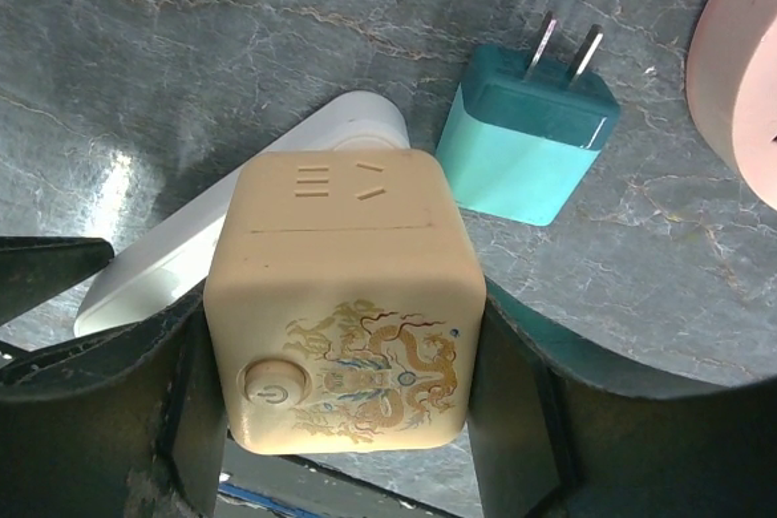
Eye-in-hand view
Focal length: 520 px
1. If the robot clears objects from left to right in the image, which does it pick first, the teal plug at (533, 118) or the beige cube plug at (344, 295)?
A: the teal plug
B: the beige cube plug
B
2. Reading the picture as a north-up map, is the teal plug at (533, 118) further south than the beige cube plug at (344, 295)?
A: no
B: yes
A
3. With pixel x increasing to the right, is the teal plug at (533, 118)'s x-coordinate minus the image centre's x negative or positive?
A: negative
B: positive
B
